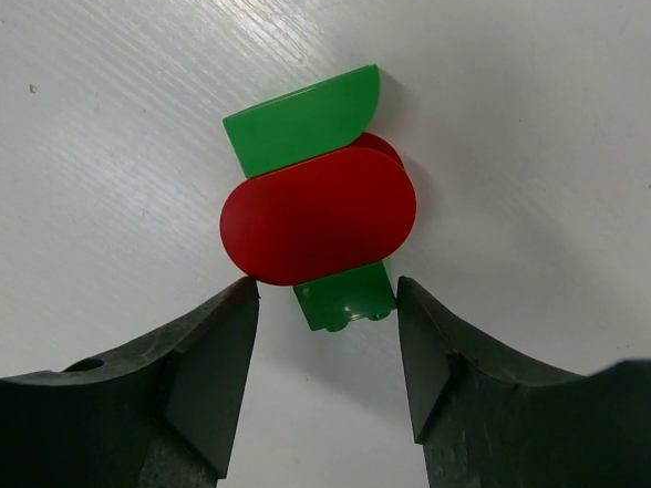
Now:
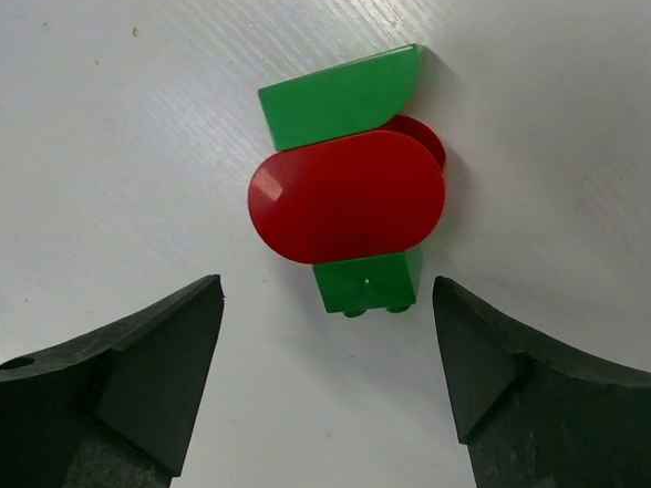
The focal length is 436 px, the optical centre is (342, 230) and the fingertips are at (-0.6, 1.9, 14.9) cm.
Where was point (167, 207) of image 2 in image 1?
[93, 264]
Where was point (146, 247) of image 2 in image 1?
[74, 308]
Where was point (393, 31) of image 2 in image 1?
[301, 67]
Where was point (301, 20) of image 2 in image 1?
[211, 64]
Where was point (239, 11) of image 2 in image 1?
[146, 60]
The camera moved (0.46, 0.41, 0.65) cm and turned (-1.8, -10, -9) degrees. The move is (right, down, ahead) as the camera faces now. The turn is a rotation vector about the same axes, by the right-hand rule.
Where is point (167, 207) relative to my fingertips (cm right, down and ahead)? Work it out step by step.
In image 1: (93, 264)
Lens distortion: small, but the shift is too small to rely on once the turn is undone
Depth by eye ~ 18.8 cm
Right of the camera = (x - centre x) * depth / focal length = (167 - 342) * 18.8 / 436 = -7.5 cm
Down from the camera = (y - centre y) * depth / focal length = (207 - 230) * 18.8 / 436 = -1.0 cm
From the fingertips = (right, down, depth) - fingertips = (-7.5, -1.0, 18.8) - (-0.6, 1.9, 14.9) = (-6.9, -2.9, 3.9) cm
Between the fingers? no
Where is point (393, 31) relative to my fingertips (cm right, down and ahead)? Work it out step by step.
In image 1: (301, 67)
Lens distortion: small
Without the rotation = (301, 67) rotated by (1.8, 10, 9) degrees = (405, 52)
Disparity in y = 52 - 31 = 21 px
Pixels from centre = 52 - 230 = -178 px
Depth = (focal length * move down - pixels from centre * move ahead) / disparity = (436 * 0.41 - (-178) * 0.65) / 21 = (178.76 - (-115.7)) / 21 = 294.46 / 21 = 14.0 cm
Right of the camera = (x - centre x) * depth / focal length = (393 - 342) * 14.0 / 436 = 1.6 cm
Down from the camera = (y - centre y) * depth / focal length = (31 - 230) * 14.0 / 436 = -6.4 cm
From the fingertips = (right, down, depth) - fingertips = (1.6, -6.4, 14.0) - (-0.6, 1.9, 14.9) = (2.2, -8.3, -0.9) cm
Between the fingers? no
